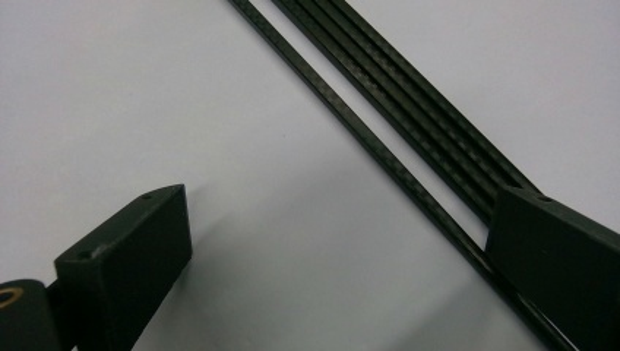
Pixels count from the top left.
Q1. How far apart, point to point, are the spot at column 519, row 37 and the sticks at column 410, row 123?
A1. 70 millimeters

Q2. Please tell me the depth of the sticks at column 410, row 123 as seen from the camera.
A2. 115 millimeters

Q3. What's the depth to the spot at column 512, row 111?
A3. 120 millimeters

